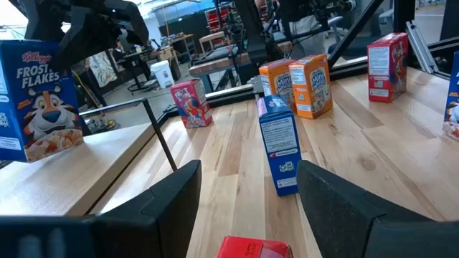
Is the gripper located right or left of the blue box at <276, 117> in the camera view?
Answer: Left.
Looking at this photo, which direction (right or left) should the gripper shift to avoid the orange cereal box at <310, 74>?
Answer: Left.
To get to the orange cereal box at <310, 74>, which way along the depth axis does the blue box at <276, 117> move, closer to the camera or farther from it?
Answer: Farther.
